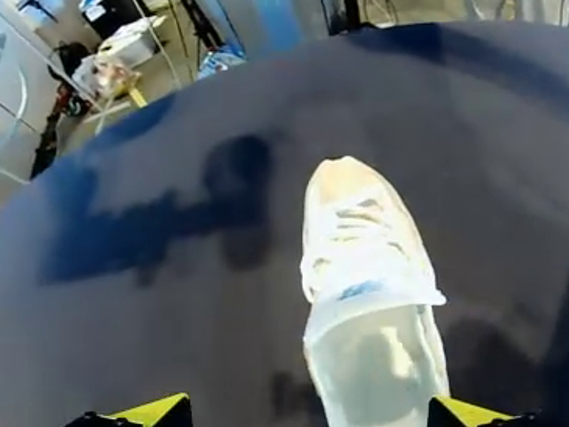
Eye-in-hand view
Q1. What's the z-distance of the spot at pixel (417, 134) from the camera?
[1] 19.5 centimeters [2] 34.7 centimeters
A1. [2]

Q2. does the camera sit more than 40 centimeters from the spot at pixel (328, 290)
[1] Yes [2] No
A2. [2]

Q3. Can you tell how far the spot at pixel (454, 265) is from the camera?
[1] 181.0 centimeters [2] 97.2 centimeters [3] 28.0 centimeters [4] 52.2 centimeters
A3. [3]

